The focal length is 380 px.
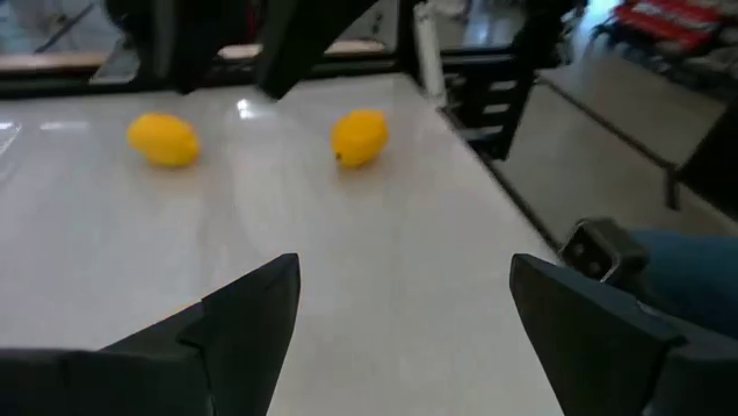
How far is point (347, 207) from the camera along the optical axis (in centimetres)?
35.2

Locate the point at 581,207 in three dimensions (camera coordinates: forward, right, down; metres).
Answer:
(1.676, 0.961, -0.002)

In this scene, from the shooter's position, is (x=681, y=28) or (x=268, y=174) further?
(x=681, y=28)

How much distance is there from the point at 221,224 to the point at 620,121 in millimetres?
2633

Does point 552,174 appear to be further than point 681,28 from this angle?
No

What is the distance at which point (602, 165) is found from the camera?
1.930 m

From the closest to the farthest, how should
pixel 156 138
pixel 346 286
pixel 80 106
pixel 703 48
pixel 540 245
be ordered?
pixel 346 286 < pixel 540 245 < pixel 156 138 < pixel 80 106 < pixel 703 48

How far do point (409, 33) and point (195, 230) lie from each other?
419 mm

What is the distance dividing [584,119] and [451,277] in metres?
2.467

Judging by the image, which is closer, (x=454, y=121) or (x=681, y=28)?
(x=454, y=121)

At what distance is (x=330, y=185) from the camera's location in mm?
376

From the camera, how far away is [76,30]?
2.865 metres

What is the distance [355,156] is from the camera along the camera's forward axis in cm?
37.8

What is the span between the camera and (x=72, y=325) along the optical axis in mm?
252

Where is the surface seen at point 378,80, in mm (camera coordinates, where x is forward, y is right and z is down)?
(574, 15, -193)

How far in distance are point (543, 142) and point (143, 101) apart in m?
2.051

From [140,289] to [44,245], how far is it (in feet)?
0.341

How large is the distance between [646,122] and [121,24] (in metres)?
2.729

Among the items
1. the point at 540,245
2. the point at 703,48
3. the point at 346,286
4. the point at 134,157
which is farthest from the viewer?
the point at 703,48

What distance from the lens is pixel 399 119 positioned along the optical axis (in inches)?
19.05

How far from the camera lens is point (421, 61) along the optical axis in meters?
0.539

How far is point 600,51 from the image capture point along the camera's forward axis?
3.238 metres

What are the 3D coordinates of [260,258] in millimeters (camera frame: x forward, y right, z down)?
(302, -87, 41)
